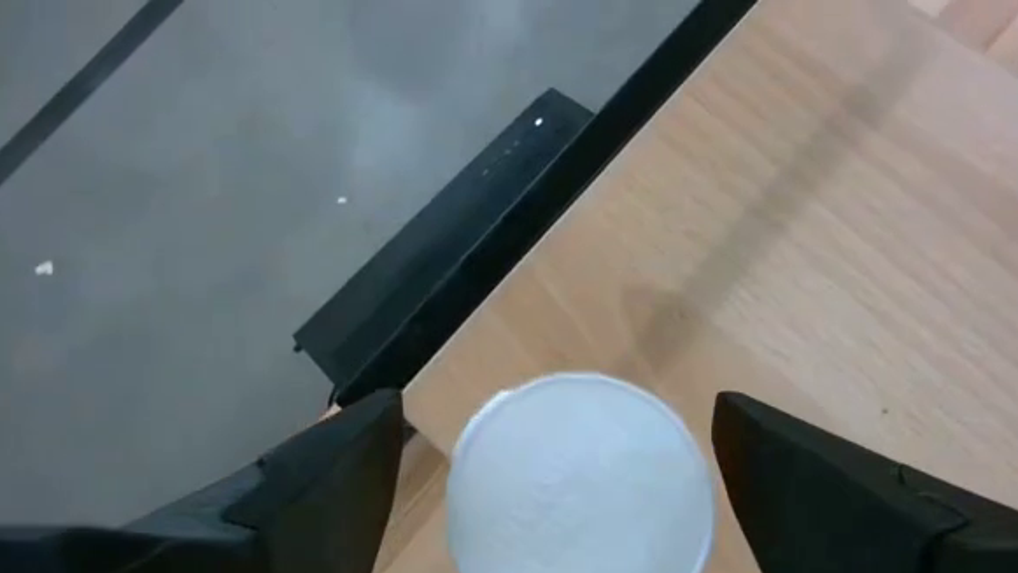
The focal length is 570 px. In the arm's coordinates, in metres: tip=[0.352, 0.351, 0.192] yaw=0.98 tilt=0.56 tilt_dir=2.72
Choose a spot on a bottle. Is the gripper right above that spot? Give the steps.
Bottle: at (580, 502)
Where the gripper would land: (571, 418)
Error right in the picture ≈ 0.002 m
Error up in the picture ≈ -0.013 m
Picture right, in the arm's axes = (cos(yaw), sin(yaw)) = (cos(0.98), sin(0.98)) = (0.557, 0.830)
Picture up, in the arm's axes = (-sin(yaw), cos(yaw)) = (-0.830, 0.557)
Move = error right * picture right + error up * picture up = 0.002 * (0.557, 0.830) + (-0.013) * (-0.830, 0.557) = (0.012, -0.006) m
New position = tip + move = (0.352, 0.351) + (0.012, -0.006) = (0.364, 0.345) m
Length of the move = sqrt(0.012^2 + (-0.006)^2) = 0.013 m
Lined up (within 0.02 m)? 0.013 < 0.02, so yes
